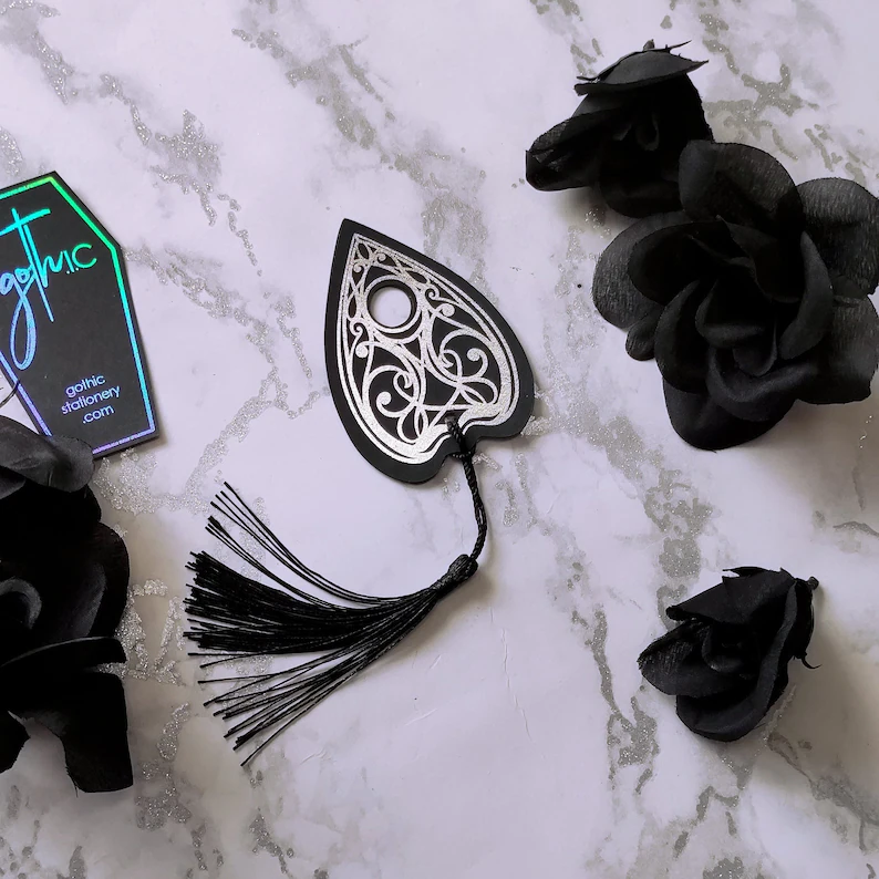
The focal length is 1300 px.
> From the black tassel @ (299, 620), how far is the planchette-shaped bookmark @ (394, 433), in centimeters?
around 5.4cm
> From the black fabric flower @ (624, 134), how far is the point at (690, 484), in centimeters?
around 9.2cm
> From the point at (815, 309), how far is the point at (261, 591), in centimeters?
around 15.2cm
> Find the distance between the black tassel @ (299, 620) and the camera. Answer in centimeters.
around 33.0cm
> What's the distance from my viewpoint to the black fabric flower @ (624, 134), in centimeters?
around 33.1cm
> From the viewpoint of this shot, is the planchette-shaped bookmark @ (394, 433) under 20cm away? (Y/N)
N
